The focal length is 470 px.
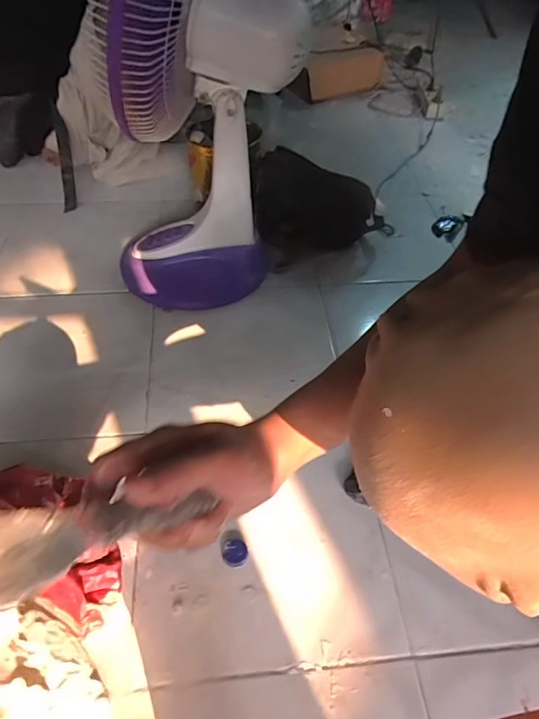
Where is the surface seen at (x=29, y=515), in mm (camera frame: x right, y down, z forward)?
(-126, 82, 248)

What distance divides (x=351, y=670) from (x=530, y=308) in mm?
462

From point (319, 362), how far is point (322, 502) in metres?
0.250

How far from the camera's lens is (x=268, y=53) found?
599 millimetres

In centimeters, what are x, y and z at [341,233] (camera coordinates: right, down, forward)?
(14.6, -25.4, 95.8)

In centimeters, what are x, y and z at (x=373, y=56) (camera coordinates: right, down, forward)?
(33.0, -95.8, 150.1)

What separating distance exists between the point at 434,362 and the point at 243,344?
1.986 feet

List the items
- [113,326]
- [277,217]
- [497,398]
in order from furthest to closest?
1. [277,217]
2. [113,326]
3. [497,398]

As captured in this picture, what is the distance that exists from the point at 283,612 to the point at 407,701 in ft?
0.490

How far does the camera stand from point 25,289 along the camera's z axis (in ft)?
2.755

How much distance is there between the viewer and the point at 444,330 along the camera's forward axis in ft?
0.689

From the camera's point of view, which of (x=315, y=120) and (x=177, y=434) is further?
(x=315, y=120)

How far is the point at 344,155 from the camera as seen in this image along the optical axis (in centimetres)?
120.9

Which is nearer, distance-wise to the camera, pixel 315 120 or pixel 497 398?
pixel 497 398

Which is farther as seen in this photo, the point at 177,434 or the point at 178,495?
the point at 177,434

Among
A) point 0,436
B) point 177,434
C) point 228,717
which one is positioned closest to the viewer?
point 177,434

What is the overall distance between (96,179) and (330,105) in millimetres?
784

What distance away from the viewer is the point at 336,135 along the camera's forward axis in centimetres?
129.6

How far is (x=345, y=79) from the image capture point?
4.721 feet

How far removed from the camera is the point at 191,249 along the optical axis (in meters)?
0.841

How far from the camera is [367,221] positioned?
3.157 ft

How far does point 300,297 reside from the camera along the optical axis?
86.7cm

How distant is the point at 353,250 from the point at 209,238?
299 mm
